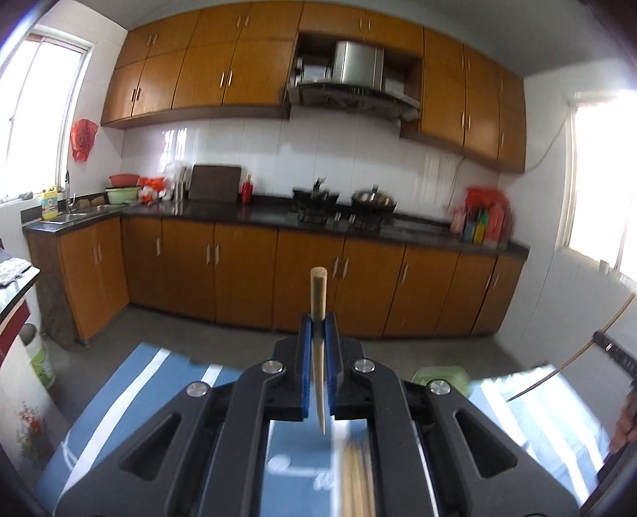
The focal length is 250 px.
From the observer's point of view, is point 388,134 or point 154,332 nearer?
point 154,332

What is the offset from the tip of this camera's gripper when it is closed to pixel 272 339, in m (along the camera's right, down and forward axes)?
(-0.288, 0.477, 1.363)

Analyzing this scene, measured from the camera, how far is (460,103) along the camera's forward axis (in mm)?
1255

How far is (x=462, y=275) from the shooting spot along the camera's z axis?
1.436m

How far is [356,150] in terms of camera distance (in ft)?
5.572

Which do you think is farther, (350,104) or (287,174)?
(287,174)

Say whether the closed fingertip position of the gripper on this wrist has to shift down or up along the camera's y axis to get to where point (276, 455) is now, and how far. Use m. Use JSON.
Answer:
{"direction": "down", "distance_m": 0.266}

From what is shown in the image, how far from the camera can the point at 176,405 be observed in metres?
0.051

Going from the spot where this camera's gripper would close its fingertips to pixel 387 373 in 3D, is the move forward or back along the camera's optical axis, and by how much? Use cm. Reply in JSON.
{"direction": "back", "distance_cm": 6.0}

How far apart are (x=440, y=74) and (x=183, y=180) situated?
2083mm

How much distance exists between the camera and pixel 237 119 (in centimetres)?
159.3

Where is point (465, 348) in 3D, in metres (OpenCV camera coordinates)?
(1.132, 0.681, 1.544)

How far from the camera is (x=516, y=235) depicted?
1554 millimetres

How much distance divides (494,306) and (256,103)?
2230mm

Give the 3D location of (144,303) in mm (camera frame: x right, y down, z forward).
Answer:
(-1260, 320, 1431)

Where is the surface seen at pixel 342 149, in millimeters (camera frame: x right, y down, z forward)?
(182, -823, 1697)

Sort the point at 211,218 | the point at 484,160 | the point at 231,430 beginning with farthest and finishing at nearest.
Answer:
the point at 484,160
the point at 211,218
the point at 231,430

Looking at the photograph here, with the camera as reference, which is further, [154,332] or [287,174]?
[287,174]

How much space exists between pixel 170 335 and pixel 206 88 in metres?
1.625

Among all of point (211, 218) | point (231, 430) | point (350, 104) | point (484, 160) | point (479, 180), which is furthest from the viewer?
point (479, 180)

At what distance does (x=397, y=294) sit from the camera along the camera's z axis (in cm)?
146.2

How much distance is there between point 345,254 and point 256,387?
1.314m

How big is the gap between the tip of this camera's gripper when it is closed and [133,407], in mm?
420

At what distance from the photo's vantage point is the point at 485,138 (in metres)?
1.336

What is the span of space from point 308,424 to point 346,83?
5.018ft

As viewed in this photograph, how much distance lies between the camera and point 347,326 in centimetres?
153.3

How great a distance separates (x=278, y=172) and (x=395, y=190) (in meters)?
0.908
